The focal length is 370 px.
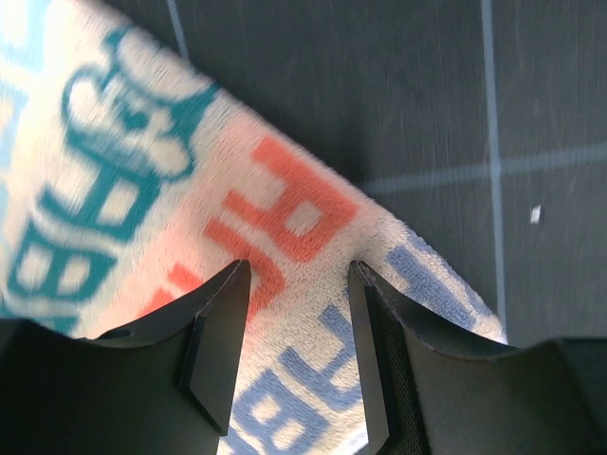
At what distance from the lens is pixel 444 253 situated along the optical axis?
0.145 metres

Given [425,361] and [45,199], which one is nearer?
[425,361]

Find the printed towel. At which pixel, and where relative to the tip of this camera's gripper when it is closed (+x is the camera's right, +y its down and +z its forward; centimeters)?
(114, 180), offset (-7.4, -3.7, -0.1)

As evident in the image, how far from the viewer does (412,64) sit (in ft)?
0.416

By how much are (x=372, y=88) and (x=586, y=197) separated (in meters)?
0.086

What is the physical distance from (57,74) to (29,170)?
42mm

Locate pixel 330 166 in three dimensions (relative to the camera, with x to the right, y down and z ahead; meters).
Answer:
(0.010, -0.023, 0.141)

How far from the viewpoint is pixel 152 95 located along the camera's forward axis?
13.8 cm

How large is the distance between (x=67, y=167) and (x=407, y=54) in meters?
0.137

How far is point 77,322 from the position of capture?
170 mm

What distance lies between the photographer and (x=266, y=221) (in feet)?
0.479

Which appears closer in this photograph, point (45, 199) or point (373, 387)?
point (373, 387)

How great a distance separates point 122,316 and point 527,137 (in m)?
0.179

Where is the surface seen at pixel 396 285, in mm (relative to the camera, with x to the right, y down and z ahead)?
(36, 23, 146)

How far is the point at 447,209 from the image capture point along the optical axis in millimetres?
140

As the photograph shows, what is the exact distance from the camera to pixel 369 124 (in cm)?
13.5

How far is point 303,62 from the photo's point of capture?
131 millimetres

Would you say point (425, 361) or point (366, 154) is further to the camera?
point (366, 154)
